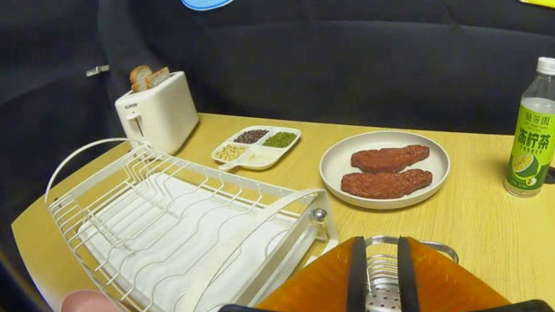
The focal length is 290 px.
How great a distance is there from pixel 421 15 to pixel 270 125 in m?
0.437

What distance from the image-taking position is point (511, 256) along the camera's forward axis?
8.59 inches

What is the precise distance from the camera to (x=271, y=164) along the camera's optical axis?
1.654ft

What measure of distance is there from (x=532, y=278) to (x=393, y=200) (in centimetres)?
20.1

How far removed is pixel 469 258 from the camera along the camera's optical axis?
0.792ft

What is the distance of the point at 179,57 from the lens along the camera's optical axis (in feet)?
2.679

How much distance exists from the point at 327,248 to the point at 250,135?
0.366 meters

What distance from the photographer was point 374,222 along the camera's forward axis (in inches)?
13.37

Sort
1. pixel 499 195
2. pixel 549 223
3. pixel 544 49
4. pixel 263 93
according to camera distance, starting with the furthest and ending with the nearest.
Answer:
pixel 263 93 → pixel 544 49 → pixel 499 195 → pixel 549 223

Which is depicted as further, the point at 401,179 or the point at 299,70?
the point at 299,70

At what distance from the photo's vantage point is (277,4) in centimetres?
59.1

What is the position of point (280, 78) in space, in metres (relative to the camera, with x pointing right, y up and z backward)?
(0.000, 0.216, -0.691)

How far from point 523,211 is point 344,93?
0.480 meters

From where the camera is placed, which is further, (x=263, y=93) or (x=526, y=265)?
(x=263, y=93)

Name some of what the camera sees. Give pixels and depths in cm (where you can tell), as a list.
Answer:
- white dish rack (183, 235): 37.6 cm
- metal basket (384, 288)

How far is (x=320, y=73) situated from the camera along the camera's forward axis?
0.636m

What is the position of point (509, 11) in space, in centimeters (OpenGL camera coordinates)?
(43.8, 33.6, -36.3)

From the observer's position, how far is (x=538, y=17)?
33.5 centimetres
